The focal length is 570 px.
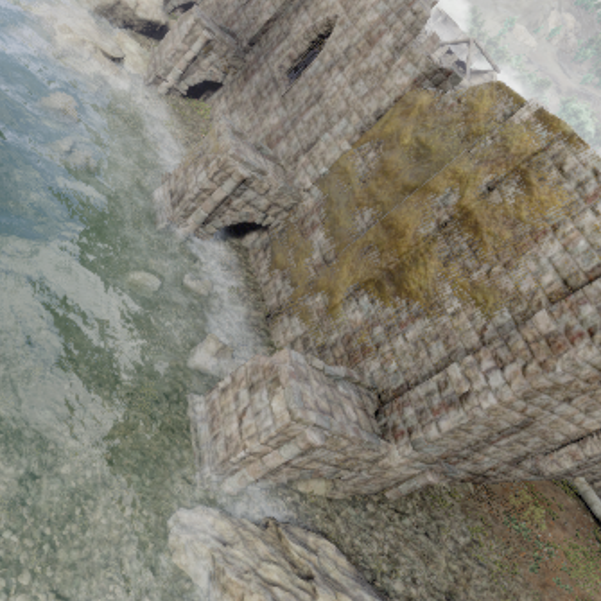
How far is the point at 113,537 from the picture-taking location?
35.5ft

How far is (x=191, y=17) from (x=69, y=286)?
15349 mm

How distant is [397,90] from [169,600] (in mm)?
15088

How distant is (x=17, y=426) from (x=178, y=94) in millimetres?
19370

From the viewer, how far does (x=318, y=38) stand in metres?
23.2

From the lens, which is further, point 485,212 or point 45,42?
point 45,42

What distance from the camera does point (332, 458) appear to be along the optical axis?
13660mm

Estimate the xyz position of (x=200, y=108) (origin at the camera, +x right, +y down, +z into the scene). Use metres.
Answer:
(-4.81, -9.01, 26.20)

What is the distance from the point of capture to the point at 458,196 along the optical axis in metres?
15.5

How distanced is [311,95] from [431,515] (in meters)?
14.7

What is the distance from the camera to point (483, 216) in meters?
15.0

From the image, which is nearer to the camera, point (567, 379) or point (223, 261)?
point (567, 379)

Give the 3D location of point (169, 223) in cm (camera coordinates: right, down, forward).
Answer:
(-455, -266, 1908)

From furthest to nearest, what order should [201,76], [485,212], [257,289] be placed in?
[201,76] → [257,289] → [485,212]

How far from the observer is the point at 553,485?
735 inches

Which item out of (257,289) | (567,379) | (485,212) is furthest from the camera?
(257,289)

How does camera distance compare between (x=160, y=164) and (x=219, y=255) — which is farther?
(x=160, y=164)

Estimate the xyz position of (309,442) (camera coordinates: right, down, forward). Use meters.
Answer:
(0.09, 2.95, 12.30)

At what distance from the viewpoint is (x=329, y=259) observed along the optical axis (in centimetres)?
1804

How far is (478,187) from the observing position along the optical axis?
15.2 meters

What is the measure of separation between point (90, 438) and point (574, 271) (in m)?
10.9

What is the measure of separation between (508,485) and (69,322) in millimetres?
13346

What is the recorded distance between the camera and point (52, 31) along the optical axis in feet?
73.9
